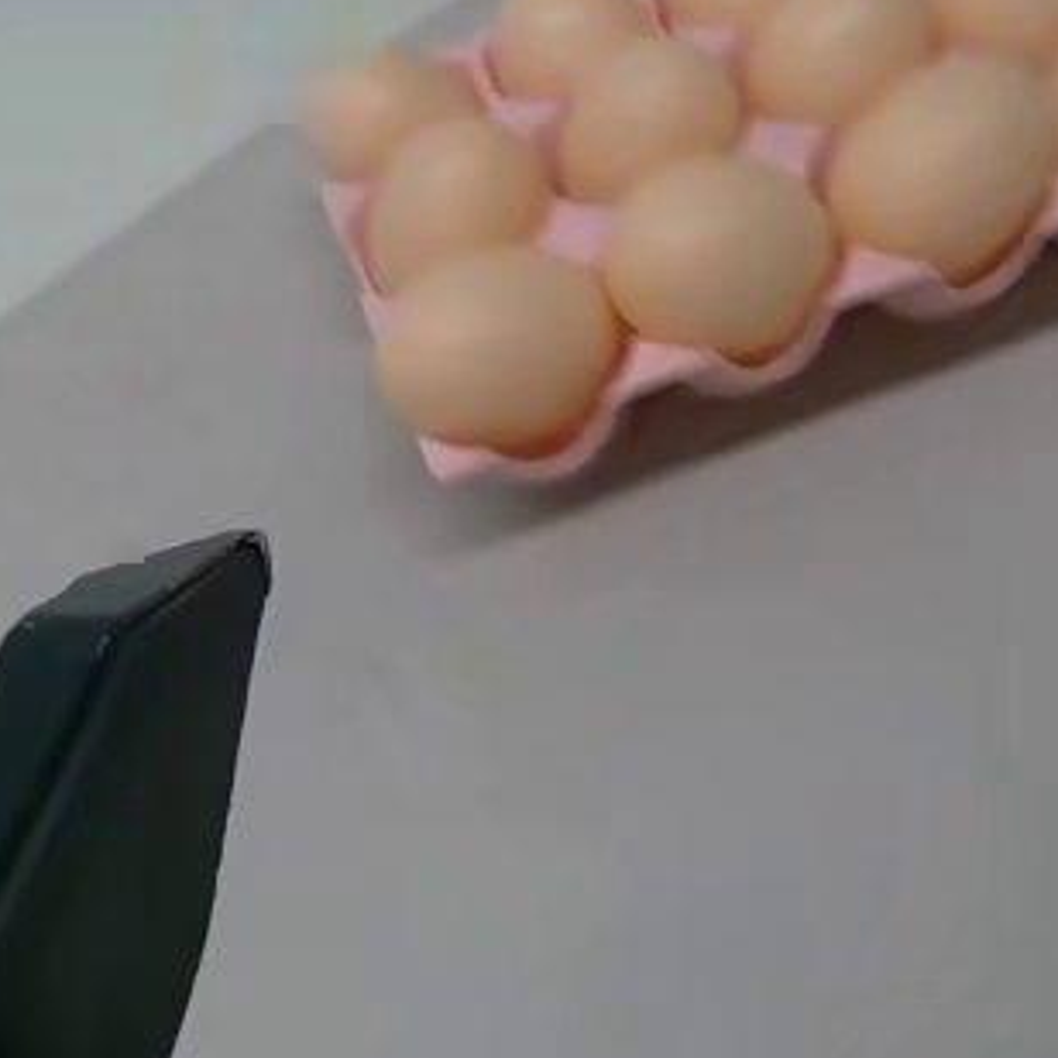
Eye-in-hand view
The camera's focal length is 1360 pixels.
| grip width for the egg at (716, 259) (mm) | 41 |
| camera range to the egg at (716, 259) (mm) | 247 |
